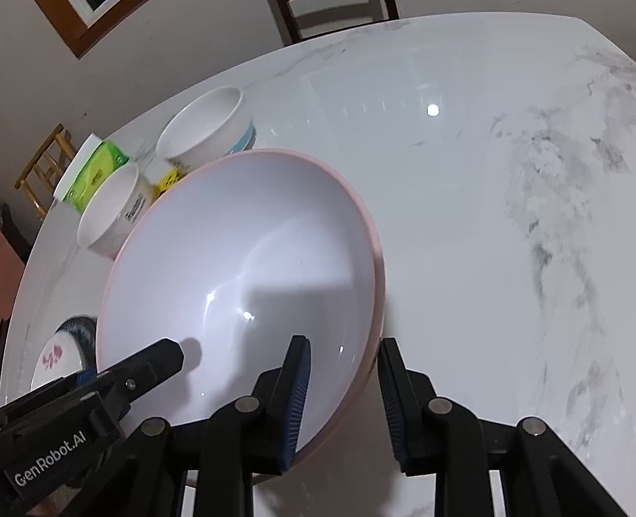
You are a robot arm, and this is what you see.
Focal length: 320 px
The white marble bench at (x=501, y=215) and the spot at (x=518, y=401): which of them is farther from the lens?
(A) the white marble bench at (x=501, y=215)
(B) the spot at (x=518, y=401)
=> (A)
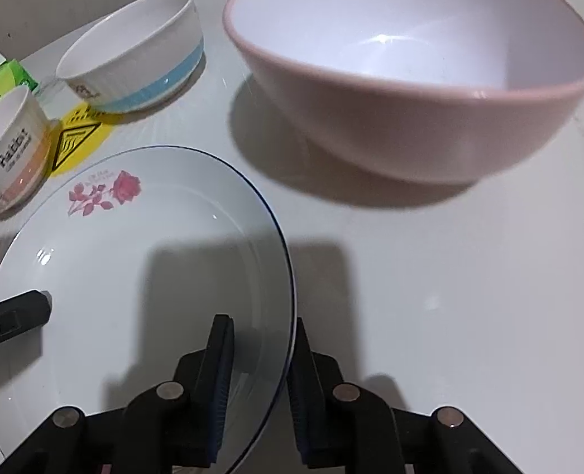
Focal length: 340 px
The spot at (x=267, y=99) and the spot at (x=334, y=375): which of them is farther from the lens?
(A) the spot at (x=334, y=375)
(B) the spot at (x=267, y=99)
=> (B)
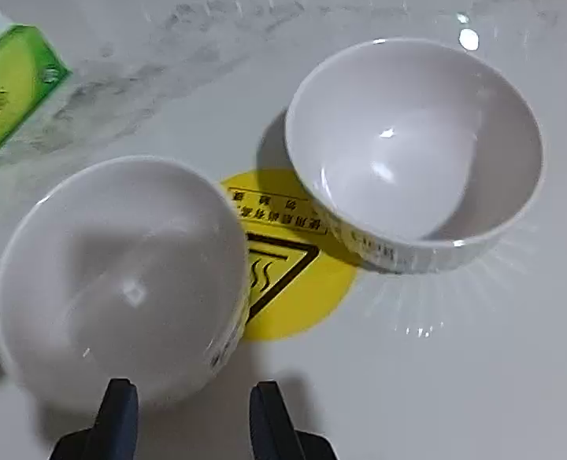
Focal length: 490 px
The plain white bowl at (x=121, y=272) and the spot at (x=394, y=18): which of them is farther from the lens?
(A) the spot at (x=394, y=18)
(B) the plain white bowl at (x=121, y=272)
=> (A)
